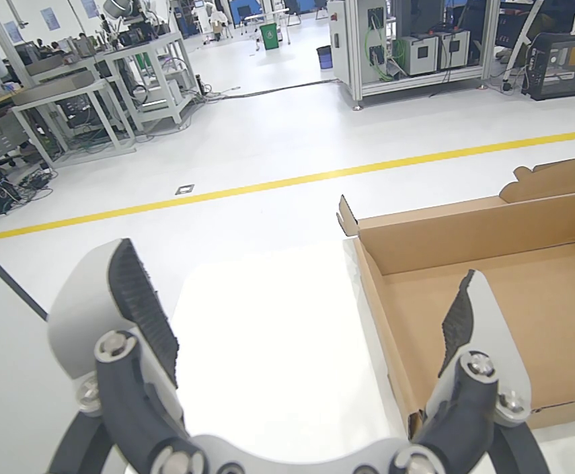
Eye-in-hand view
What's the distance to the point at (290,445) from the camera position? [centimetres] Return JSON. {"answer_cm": 27.3}
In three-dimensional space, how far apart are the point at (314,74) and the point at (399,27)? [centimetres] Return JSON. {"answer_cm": 141.6}
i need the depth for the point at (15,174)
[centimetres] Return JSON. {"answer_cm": 332.6}
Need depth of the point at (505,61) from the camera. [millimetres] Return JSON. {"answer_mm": 2817}
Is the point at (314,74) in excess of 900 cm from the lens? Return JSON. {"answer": false}
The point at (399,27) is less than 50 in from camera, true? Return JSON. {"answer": false}
